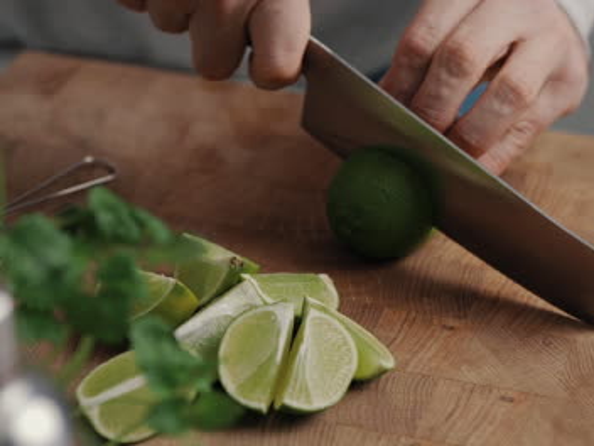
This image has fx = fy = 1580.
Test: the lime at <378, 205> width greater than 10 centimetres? no
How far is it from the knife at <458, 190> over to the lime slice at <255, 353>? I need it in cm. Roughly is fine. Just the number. 13
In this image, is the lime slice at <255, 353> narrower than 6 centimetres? yes
